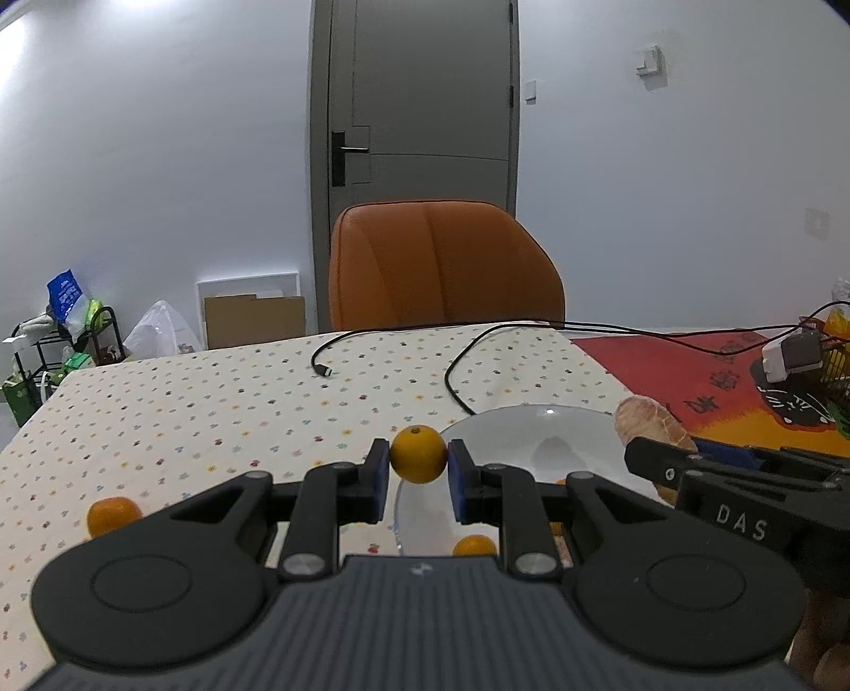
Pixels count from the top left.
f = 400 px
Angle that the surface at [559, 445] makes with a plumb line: 52 degrees
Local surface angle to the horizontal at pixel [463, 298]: 69 degrees
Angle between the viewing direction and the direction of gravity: 64 degrees
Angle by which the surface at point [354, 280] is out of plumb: 35 degrees
